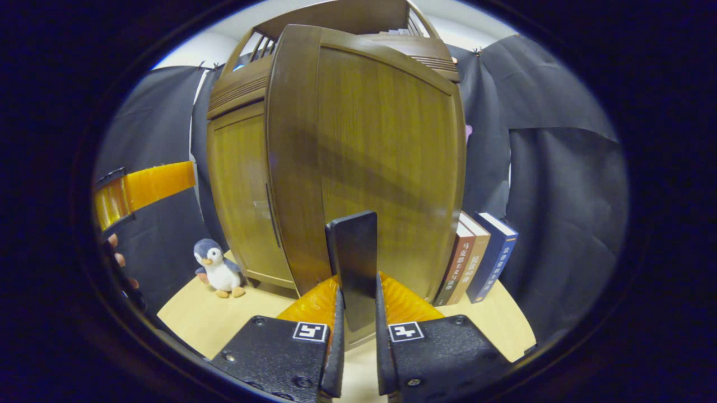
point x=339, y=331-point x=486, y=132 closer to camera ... Point x=339, y=331.
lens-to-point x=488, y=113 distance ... 71.0 cm.
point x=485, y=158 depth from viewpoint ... 80.7 cm.
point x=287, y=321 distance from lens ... 6.5 cm.
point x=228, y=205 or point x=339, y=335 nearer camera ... Point x=339, y=335.
